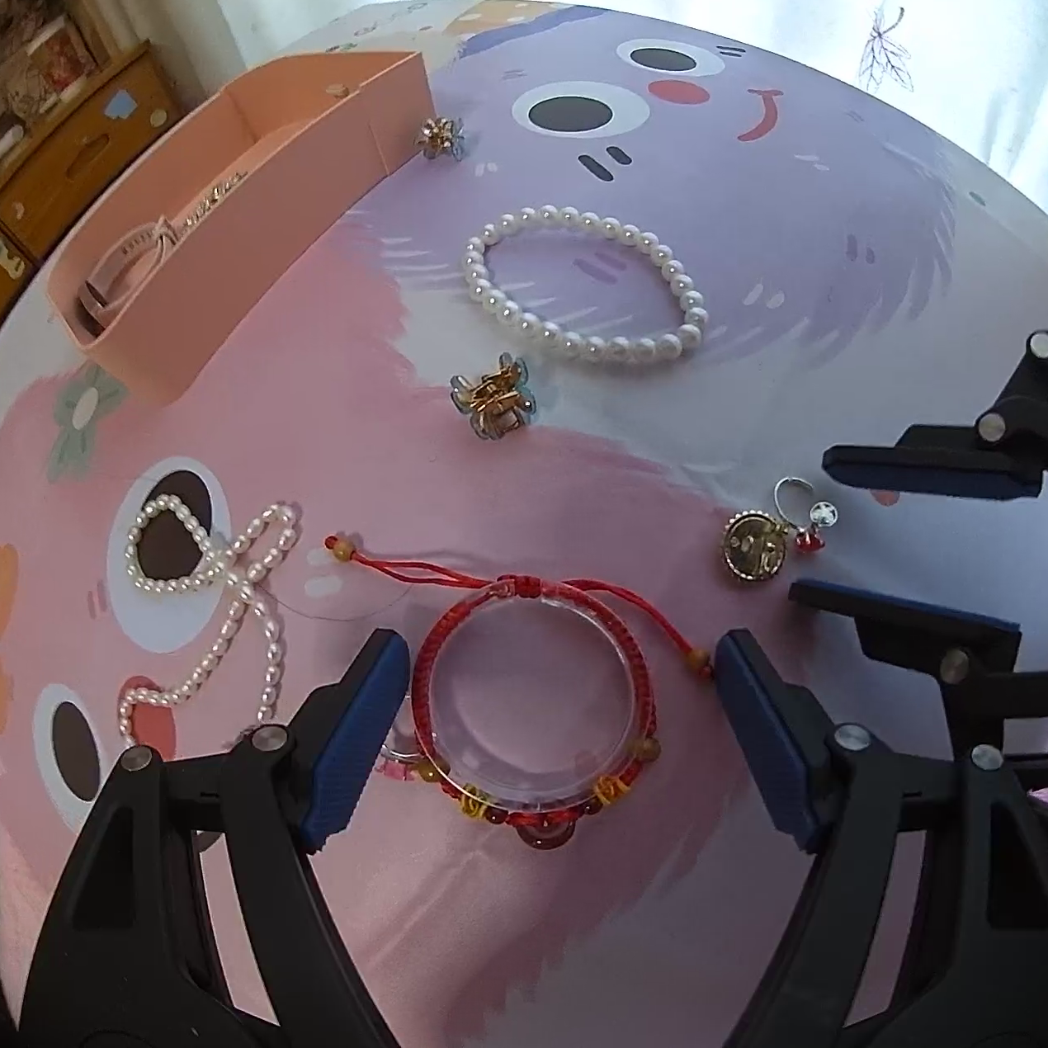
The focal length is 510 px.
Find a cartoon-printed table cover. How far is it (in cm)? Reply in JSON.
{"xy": [825, 224], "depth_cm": 17.0}
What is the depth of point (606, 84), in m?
0.207
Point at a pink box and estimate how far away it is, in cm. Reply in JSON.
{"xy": [190, 306], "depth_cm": 13.5}
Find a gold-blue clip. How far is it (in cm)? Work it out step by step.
Position in the image: (495, 397)
Endpoints: (463, 414), (527, 384)
Size in pixels = sqrt((527 - 463)**2 + (414 - 384)**2) = 71 px
Real size ~ 1.9 cm
Distance = focal length * real size / size in pixels = 510 * 1.9 / 71 = 13.6 cm
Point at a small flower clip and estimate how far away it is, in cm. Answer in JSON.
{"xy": [439, 137], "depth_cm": 17.3}
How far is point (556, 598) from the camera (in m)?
0.123
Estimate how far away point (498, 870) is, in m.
0.104
